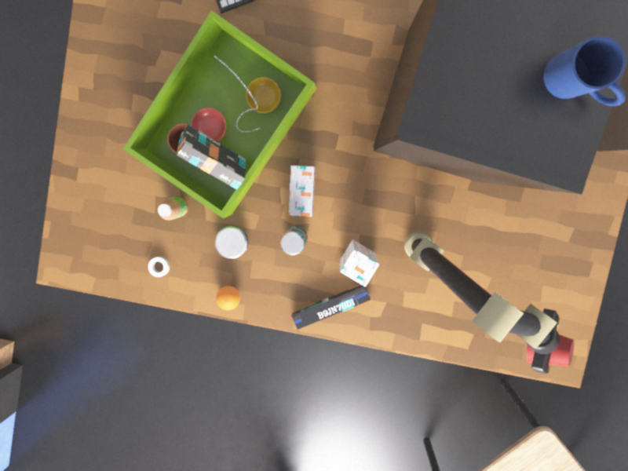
Report the point-to-point distance between the box at <330, 306> and the jar at <293, 240>.
Answer:
Approximately 0.23 m.
Depth to the bowl at <209, 123>, please.
Answer:
Approximately 1.60 m.
Please tell me the depth of the jar at <293, 240> as seen from the camera.
Answer:
Approximately 1.49 m.
Could you check if the box at <330, 306> is closer to the camera than 4 m? Yes or no?
Answer:
Yes.
